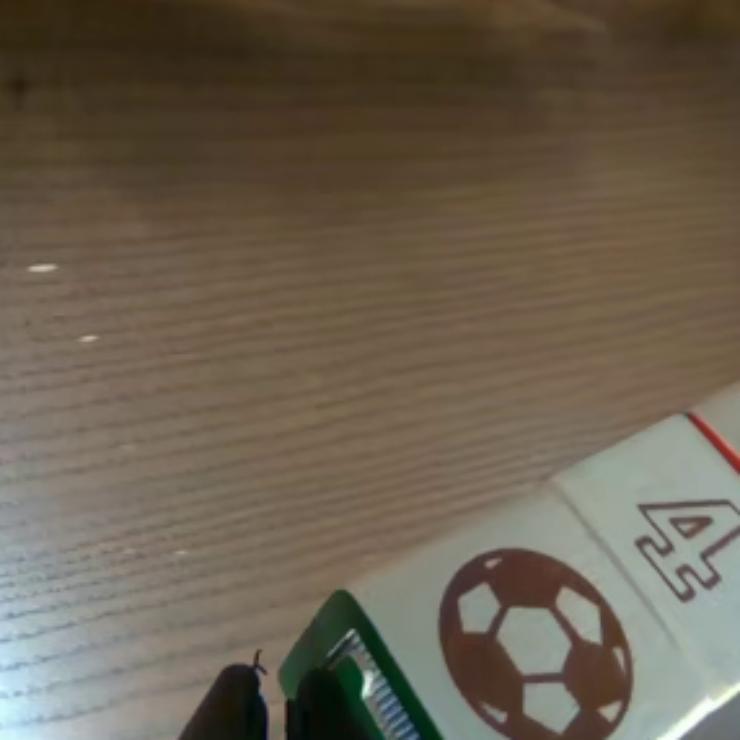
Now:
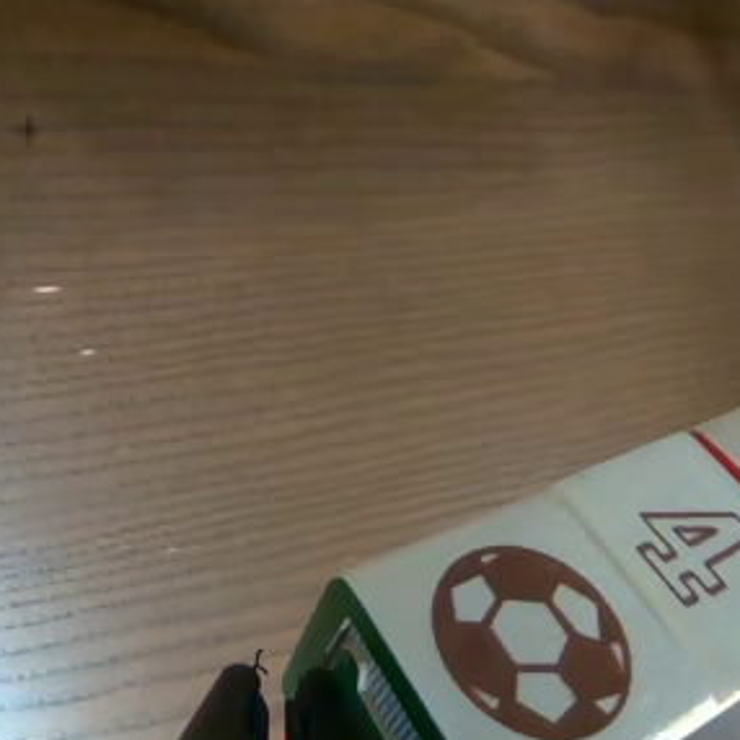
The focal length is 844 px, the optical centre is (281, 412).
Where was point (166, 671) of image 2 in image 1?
[174, 680]
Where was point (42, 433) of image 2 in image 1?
[38, 429]
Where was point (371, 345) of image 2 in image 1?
[399, 327]
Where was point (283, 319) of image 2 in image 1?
[305, 299]
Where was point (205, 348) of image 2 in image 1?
[219, 332]
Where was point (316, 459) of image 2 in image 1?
[338, 451]
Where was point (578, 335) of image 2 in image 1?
[619, 313]
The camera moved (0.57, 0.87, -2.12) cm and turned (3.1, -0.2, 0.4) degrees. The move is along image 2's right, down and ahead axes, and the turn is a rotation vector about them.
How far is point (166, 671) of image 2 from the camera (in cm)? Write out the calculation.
In image 1: (174, 680)
Lens distortion: small
With the camera's turn undone = (174, 680) rotated by (-3.1, 0.2, -0.4) degrees = (177, 732)
Disparity in y = 732 - 671 = 61 px
Pixels from centre = 732 - 412 = 320 px
Depth = (focal length · move down - pixels from centre · move ahead) / disparity = (844 · 0.87 - 320 · (-2.12)) / 61 = (734.28 - (-678.4)) / 61 = 1412.68 / 61 = 23.2 cm
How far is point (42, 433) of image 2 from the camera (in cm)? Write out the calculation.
In image 1: (38, 429)
Lens distortion: small
With the camera's turn undone = (38, 429) rotated by (-3.1, 0.2, -0.4) degrees = (41, 476)
Disparity in y = 476 - 433 = 43 px
Pixels from centre = 476 - 412 = 64 px
Depth = (focal length · move down - pixels from centre · move ahead) / disparity = (844 · 0.87 - 64 · (-2.12)) / 43 = (734.28 - (-135.68)) / 43 = 869.96 / 43 = 20.2 cm
